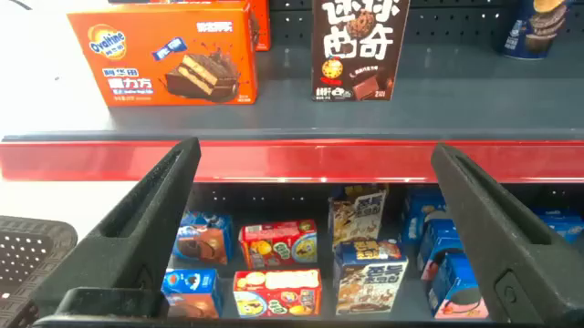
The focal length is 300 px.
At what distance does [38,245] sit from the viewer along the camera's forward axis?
0.258 m

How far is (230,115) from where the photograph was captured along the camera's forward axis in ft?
1.043

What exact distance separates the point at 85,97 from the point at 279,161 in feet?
0.848

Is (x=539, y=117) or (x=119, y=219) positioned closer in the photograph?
(x=119, y=219)

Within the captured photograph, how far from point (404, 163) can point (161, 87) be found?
26.5 cm

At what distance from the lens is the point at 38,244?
0.258 meters

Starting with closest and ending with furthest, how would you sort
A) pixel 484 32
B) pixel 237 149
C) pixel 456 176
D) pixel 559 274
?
pixel 559 274
pixel 456 176
pixel 237 149
pixel 484 32

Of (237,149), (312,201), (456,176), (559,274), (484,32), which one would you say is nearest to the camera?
(559,274)

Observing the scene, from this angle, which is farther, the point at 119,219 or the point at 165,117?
the point at 165,117

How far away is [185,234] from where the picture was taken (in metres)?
0.581

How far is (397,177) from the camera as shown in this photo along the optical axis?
28.7 cm

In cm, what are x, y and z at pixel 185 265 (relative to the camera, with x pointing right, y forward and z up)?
(-21.6, 62.2, -19.9)

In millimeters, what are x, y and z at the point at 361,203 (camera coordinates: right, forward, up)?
(132, 550, -62)

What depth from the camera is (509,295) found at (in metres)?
0.077

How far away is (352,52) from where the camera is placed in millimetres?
304

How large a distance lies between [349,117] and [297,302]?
1.136 feet

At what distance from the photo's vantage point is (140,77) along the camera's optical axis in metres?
0.317

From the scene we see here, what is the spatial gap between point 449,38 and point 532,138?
0.932 ft

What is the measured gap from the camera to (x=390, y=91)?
0.331m

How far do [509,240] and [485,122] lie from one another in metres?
0.277

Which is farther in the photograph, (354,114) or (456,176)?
(354,114)

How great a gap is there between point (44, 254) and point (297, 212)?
45.4cm

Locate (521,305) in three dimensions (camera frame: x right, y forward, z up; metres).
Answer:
(0.057, 0.073, -0.033)
